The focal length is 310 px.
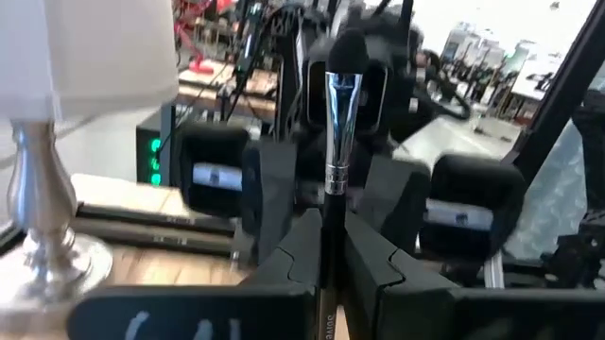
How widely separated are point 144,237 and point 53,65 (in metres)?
0.364

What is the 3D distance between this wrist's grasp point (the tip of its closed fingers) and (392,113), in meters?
0.097

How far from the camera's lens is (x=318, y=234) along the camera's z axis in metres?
0.083

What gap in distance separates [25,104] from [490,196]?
27.5cm

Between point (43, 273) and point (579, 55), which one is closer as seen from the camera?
point (43, 273)

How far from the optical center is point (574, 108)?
416 millimetres

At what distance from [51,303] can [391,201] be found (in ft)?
1.328

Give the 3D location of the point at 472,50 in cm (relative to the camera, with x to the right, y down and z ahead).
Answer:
(247.6, -180.0, 448.4)

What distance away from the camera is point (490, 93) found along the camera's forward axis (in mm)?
4508

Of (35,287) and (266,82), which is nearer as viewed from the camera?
(35,287)

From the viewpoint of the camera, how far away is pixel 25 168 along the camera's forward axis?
0.303 m

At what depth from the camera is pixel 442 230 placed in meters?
0.171

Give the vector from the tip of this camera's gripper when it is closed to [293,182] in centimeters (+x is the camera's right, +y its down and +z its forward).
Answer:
(-1.6, -1.4, 4.0)

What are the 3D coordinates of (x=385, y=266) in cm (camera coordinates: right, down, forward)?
(1.7, 2.0, 6.6)

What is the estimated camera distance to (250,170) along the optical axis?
0.165 metres

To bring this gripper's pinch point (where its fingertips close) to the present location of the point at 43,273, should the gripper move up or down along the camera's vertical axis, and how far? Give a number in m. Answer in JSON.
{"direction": "down", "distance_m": 0.099}

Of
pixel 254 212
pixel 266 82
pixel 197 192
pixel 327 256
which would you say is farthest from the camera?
pixel 266 82

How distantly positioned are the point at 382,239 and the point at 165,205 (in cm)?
57.4

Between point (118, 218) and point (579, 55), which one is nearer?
point (579, 55)

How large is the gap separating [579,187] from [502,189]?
230.5 cm

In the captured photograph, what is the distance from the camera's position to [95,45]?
0.205 meters

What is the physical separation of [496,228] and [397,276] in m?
0.130

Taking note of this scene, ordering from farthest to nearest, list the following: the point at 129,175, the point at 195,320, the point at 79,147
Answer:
the point at 79,147
the point at 129,175
the point at 195,320

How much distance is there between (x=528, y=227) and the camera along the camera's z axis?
7.045 ft

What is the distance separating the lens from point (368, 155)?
0.583 feet

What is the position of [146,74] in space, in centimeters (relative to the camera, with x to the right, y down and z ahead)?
(-13.1, -8.1, 25.2)

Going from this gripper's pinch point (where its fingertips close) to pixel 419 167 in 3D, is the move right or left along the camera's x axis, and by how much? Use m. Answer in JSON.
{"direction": "right", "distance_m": 0.046}
